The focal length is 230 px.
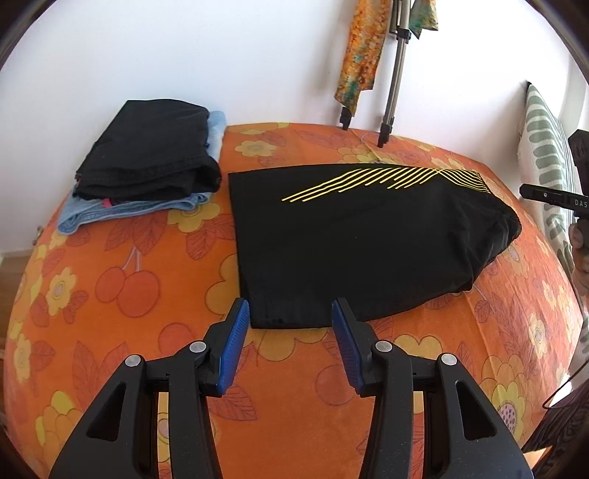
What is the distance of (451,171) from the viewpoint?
336 millimetres

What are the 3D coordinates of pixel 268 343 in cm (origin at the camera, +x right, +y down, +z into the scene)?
(-1.6, 7.3, 15.5)

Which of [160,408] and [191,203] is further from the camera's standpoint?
[191,203]

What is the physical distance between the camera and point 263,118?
0.41 m

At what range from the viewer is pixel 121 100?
28.6 cm

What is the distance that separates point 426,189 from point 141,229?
387 mm

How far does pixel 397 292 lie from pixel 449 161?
48.1 centimetres

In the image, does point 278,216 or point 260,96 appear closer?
point 278,216

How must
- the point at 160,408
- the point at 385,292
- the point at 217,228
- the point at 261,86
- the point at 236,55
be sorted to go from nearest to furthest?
the point at 160,408, the point at 385,292, the point at 217,228, the point at 236,55, the point at 261,86

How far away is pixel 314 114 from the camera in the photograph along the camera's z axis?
1.370 feet

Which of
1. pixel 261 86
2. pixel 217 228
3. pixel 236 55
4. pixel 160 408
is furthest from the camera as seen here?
pixel 261 86

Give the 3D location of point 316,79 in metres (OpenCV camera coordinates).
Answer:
(0.051, -0.323, 0.356)

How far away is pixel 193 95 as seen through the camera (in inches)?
13.20

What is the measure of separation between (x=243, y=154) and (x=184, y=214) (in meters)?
0.15

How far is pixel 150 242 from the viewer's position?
0.21 metres

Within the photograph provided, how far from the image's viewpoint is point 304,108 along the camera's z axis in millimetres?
405

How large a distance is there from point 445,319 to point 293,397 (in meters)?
0.16

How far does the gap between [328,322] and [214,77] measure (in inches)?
17.10

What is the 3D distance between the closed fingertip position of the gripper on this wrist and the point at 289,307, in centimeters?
3.4

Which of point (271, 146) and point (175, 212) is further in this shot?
point (271, 146)

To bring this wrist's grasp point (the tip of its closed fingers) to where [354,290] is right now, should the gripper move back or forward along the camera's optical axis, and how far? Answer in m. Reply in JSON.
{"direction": "forward", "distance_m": 0.045}

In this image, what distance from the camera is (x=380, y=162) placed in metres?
0.35

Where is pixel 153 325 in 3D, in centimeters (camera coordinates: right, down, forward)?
(-11.2, 6.6, 15.3)

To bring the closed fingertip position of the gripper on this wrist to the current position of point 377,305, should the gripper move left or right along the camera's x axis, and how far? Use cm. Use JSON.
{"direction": "right", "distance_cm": 7.0}

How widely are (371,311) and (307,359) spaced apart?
2.45 inches

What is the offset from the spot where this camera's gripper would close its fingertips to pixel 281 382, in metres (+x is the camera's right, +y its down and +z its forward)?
(-0.006, 0.061, 0.006)

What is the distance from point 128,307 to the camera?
159 mm
